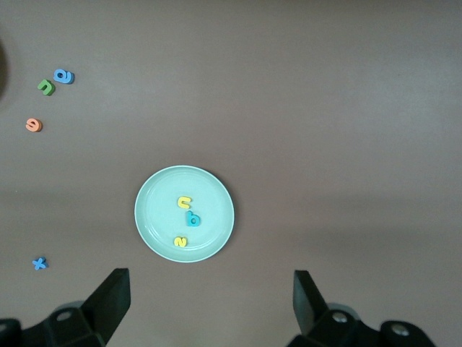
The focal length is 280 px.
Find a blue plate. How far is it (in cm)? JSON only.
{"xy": [203, 220], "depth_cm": 57.3}
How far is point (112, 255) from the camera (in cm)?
60.0
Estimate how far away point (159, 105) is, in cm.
54.6
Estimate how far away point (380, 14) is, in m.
0.507
